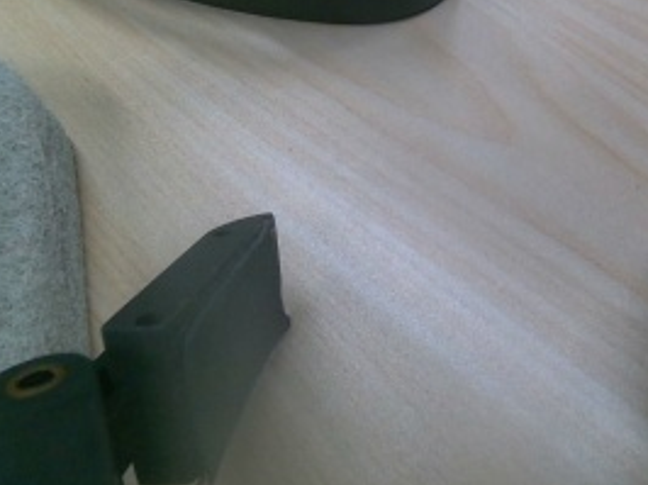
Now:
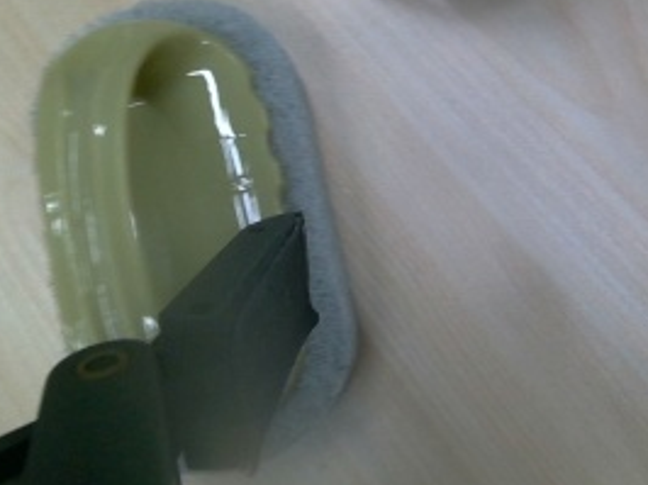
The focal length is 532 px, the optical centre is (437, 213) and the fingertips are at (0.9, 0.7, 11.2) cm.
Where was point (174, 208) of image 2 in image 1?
out of view
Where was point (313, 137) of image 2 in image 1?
[63, 203]
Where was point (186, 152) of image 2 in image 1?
out of view
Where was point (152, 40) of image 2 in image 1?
out of view
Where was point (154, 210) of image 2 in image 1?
out of view
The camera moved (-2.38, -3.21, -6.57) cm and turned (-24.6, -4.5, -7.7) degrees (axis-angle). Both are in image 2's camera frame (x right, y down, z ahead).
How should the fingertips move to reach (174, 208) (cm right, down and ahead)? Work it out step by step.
Same point in image 1: out of view, so can't triangulate
Depth by eye ≈ 13.2 cm
Right of the camera = (x - centre x) * depth / focal length = (174 - 437) * 13.2 / 532 = -6.5 cm
Down from the camera = (y - centre y) * depth / focal length = (208 - 213) * 13.2 / 532 = -0.1 cm
From the fingertips = (right, down, depth) - fingertips = (-6.5, -0.1, 13.2) - (0.9, 0.7, 11.2) = (-7.4, -0.8, 2.0) cm
Between the fingers? no
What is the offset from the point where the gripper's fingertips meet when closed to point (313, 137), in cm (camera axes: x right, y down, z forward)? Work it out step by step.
Same point in image 1: (63, 203)
Lens distortion: small
Without the rotation = (63, 203) rotated by (24.6, 4.5, 7.7) degrees = (101, -89)
Parallax in y = -89 - 137 = -226 px
Pixels from centre = -89 - 213 = -302 px
Depth = (focal length * move down - pixels from centre * move ahead) / parallax = (532 * (-3.21) - (-302) * (-6.57)) / (-226) = (-1707.72 - 1984.14) / (-226) = -3691.86 / (-226) = 16.3 cm
Right of the camera = (x - centre x) * depth / focal length = (313 - 437) * 16.3 / 532 = -3.8 cm
Down from the camera = (y - centre y) * depth / focal length = (137 - 213) * 16.3 / 532 = -2.3 cm
From the fingertips = (right, down, depth) - fingertips = (-3.8, -2.3, 16.3) - (0.9, 0.7, 11.2) = (-4.7, -3.0, 5.1) cm
Between the fingers? no
